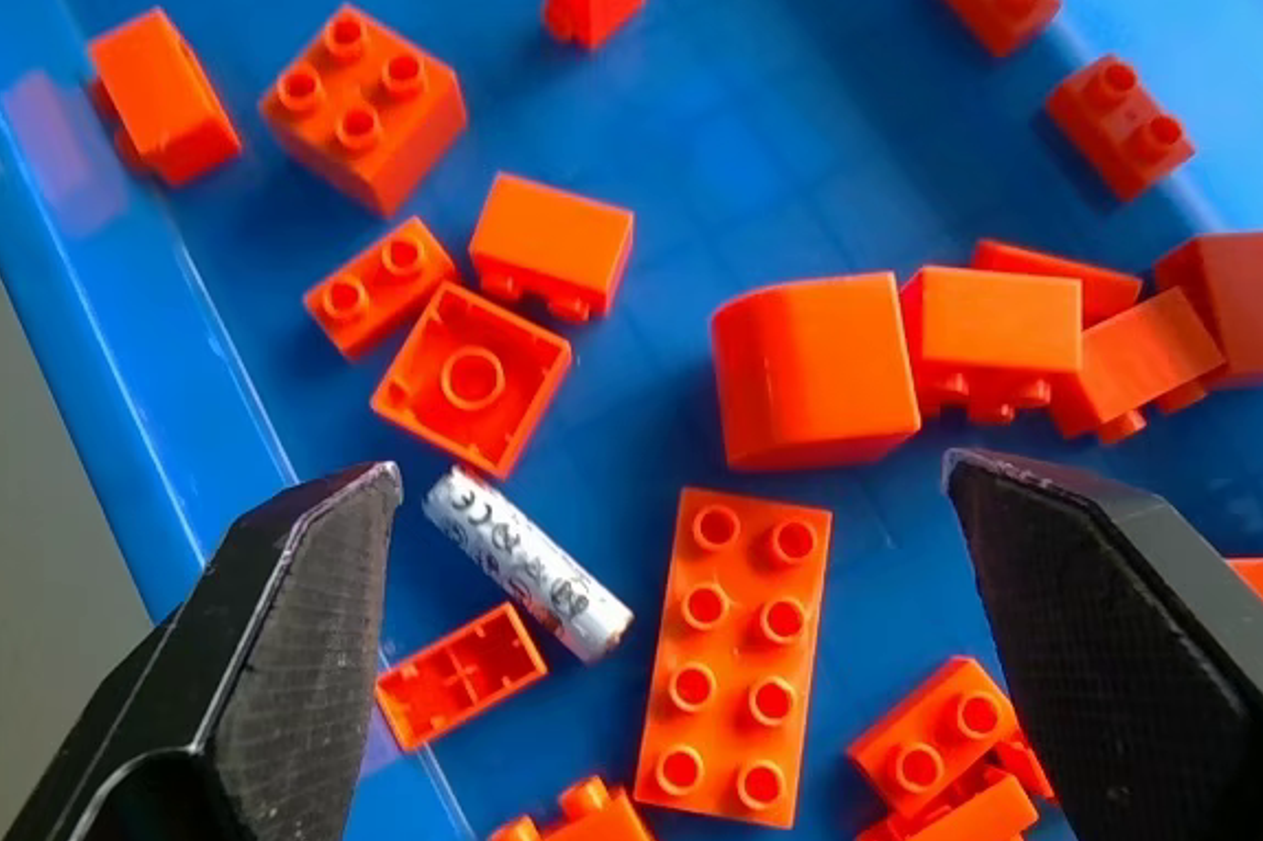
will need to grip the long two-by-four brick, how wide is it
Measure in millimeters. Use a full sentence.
The long two-by-four brick is approximately 30 mm in width.
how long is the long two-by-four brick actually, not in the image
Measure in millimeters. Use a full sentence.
The physical length of the long two-by-four brick comes to roughly 59 mm.
